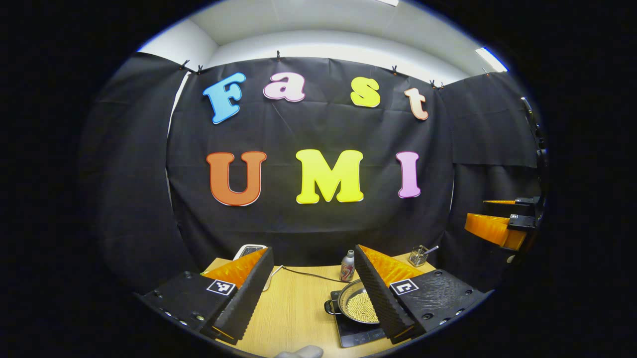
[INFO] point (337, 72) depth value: 68.5 cm
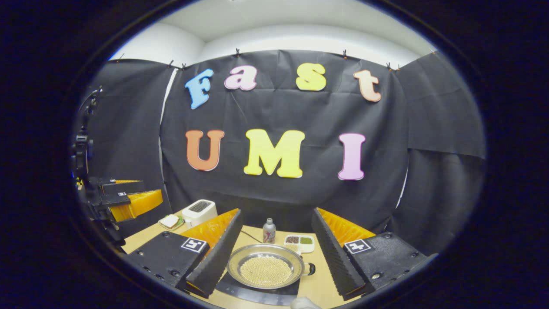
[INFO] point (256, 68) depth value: 84.6 cm
